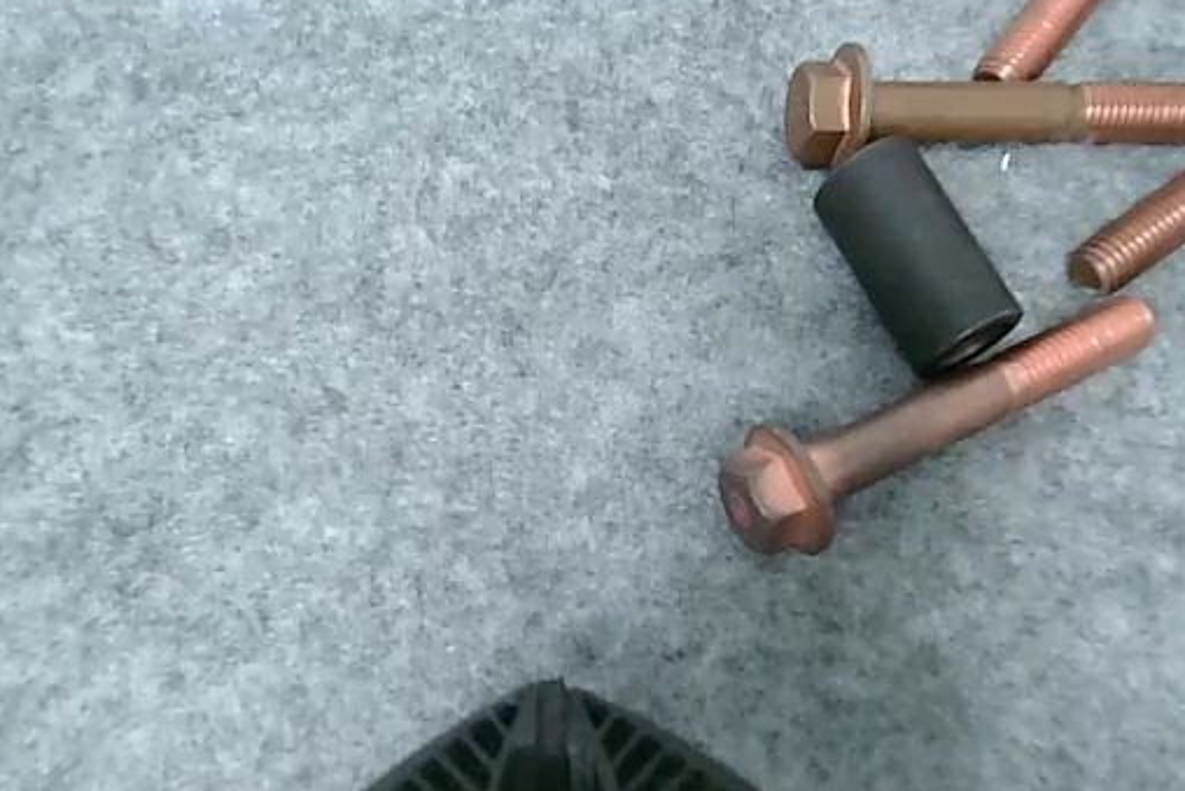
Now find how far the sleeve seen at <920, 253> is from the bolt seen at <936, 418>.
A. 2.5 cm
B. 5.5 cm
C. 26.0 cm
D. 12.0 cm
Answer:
A. 2.5 cm
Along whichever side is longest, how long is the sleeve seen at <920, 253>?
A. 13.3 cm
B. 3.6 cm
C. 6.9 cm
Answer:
B. 3.6 cm
